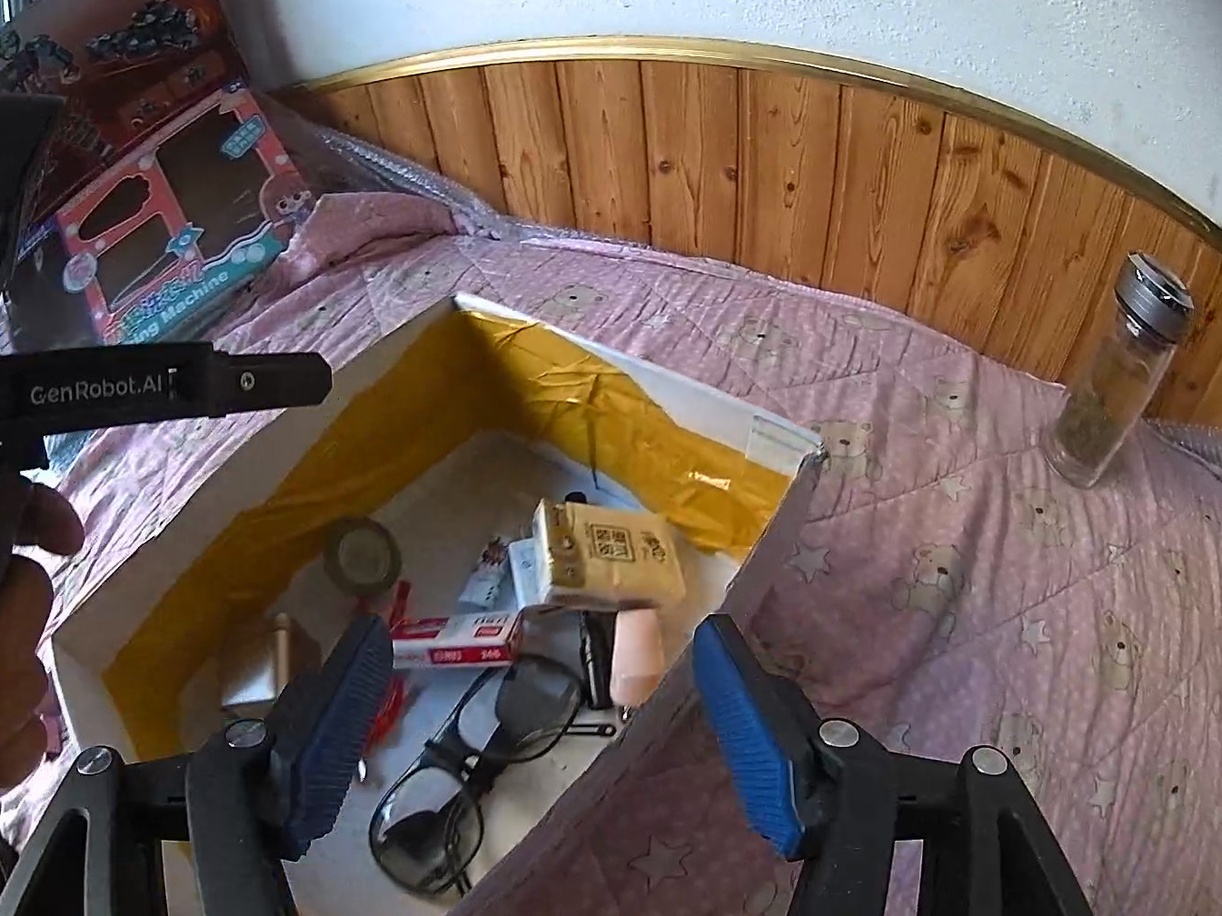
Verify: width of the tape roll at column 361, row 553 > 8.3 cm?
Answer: No.
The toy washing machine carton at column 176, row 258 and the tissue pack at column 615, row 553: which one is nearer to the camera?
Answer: tissue pack
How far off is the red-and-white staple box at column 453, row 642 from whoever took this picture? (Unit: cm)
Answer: 26.8
